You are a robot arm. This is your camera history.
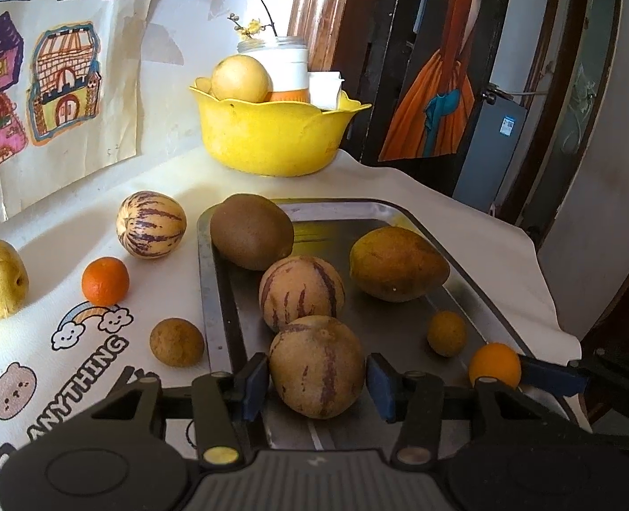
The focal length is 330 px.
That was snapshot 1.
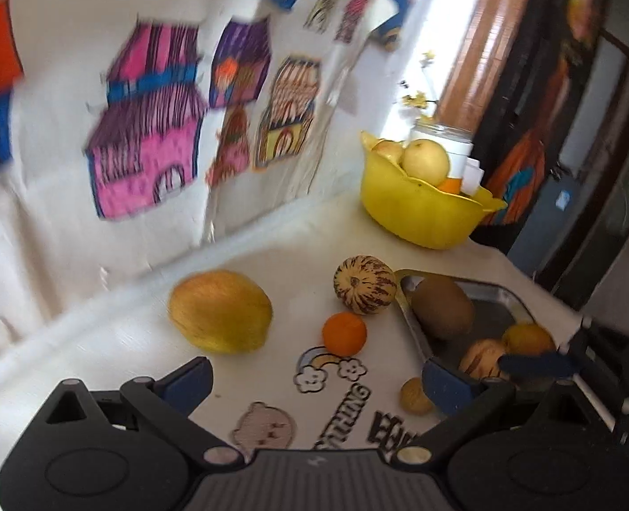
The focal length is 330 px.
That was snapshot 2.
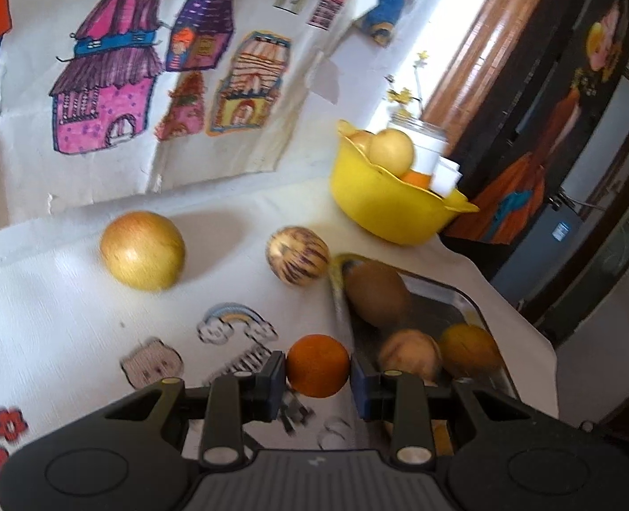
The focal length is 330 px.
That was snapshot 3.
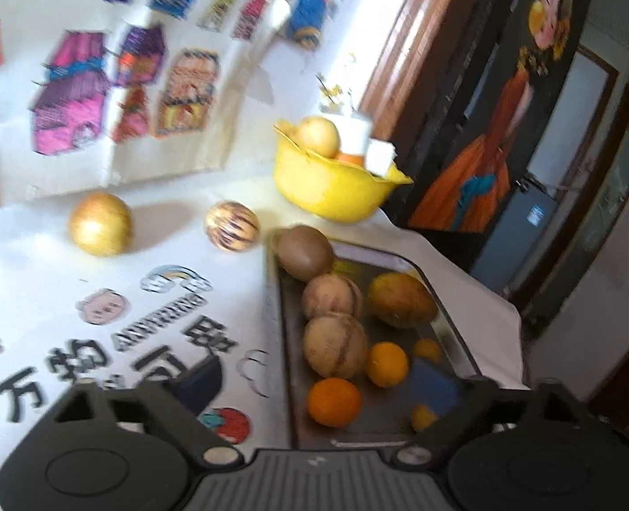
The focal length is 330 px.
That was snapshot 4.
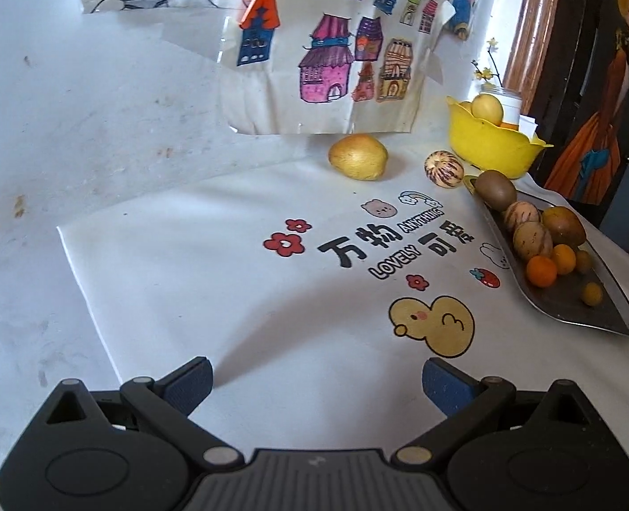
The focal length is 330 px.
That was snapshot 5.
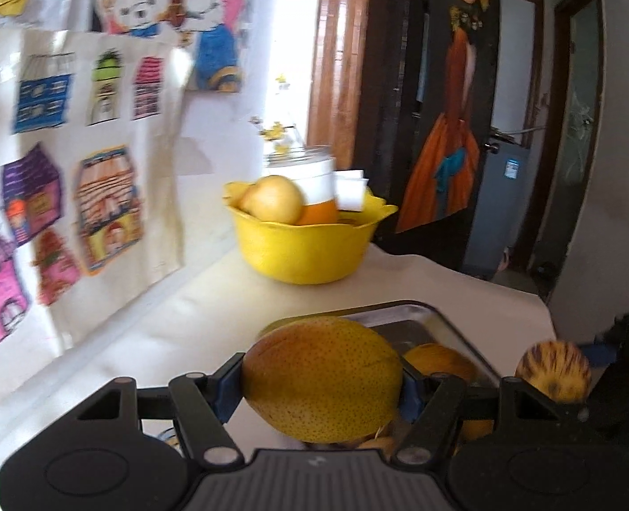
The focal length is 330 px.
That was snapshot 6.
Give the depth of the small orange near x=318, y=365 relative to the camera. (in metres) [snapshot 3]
0.131 metres
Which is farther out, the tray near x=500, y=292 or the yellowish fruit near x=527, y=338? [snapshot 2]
the tray
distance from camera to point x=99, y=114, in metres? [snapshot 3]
0.168 metres
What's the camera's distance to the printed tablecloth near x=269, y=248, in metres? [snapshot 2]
0.319 metres
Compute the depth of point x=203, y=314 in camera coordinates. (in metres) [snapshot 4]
0.242 metres
